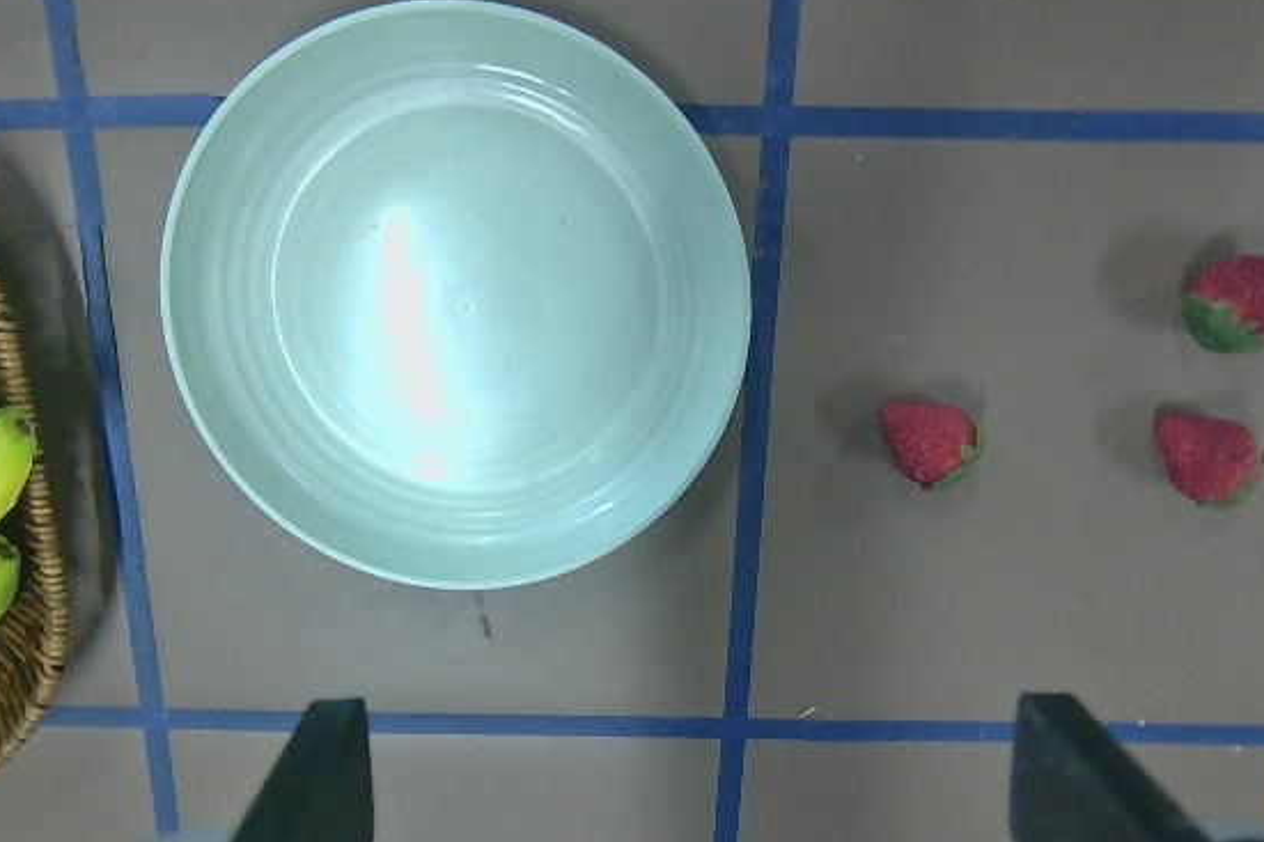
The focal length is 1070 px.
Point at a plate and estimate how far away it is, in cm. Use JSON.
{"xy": [453, 255], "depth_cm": 37.4}
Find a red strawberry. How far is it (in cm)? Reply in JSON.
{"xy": [1239, 301], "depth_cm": 35.9}
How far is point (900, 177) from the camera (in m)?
0.371
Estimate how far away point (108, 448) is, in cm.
40.4
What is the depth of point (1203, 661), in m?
0.434
